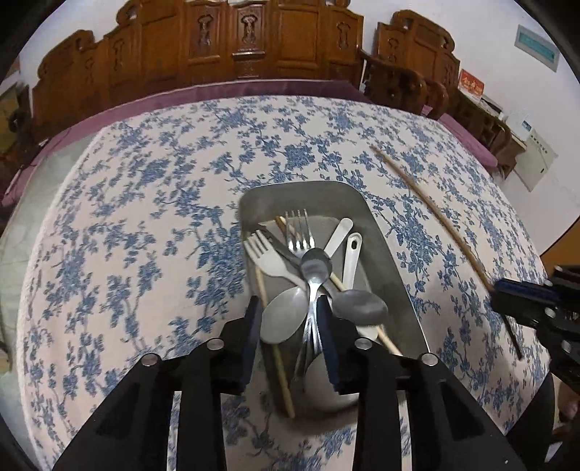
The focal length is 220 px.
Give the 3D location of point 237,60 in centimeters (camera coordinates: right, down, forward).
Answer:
(-25.6, -91.5, 78.9)

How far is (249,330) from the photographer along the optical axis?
0.092m

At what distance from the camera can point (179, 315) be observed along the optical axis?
0.604 ft

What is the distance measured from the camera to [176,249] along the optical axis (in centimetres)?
22.2

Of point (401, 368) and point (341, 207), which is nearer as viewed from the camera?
point (401, 368)

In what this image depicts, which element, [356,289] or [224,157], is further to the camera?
[224,157]

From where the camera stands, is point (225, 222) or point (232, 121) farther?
point (232, 121)

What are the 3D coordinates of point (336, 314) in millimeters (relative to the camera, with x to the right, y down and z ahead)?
(40, 58, 182)

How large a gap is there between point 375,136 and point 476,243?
0.292 m

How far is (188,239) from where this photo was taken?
0.230 m

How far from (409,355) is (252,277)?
0.164 meters

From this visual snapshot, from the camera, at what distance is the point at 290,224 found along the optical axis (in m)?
0.246

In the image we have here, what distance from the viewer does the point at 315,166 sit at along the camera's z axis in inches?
12.46

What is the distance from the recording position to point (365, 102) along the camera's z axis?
31.37 inches

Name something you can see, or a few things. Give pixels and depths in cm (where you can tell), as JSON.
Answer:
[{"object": "steel tray", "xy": [384, 236]}, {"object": "chopstick", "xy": [436, 212], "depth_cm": 29.7}, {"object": "metal spoon", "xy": [316, 266], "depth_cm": 20.8}]

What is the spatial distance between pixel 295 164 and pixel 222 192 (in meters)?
0.116

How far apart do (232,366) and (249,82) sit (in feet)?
3.661

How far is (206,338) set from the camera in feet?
0.583
